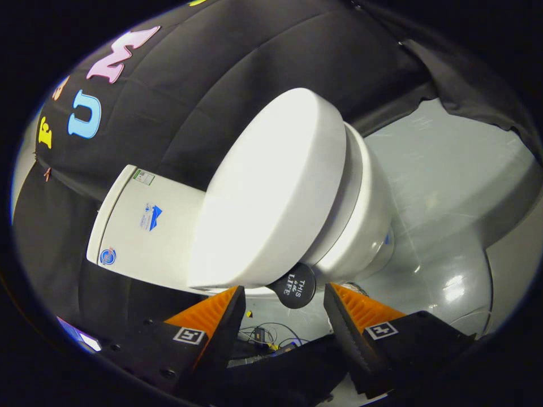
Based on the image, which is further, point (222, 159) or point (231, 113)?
point (222, 159)

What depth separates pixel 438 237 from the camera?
284mm

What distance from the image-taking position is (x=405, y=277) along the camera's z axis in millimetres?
313

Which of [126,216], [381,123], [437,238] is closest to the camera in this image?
[437,238]

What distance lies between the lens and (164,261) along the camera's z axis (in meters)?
0.381

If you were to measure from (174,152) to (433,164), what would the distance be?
92.6 centimetres

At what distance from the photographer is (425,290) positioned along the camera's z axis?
25.4cm

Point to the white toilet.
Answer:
(363, 226)

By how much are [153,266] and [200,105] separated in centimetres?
59.8

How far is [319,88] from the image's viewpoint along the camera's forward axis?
492mm

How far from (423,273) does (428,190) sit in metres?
0.233

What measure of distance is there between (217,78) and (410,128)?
2.151 feet

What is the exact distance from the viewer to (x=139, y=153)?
0.674m

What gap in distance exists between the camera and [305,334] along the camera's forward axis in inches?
16.38

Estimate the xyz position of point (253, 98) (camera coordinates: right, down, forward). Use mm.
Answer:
(-69, -408, 533)

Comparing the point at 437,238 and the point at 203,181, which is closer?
the point at 437,238

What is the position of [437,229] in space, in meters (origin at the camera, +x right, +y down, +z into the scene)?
(0.375, 0.063, 0.291)

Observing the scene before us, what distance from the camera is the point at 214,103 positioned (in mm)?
539
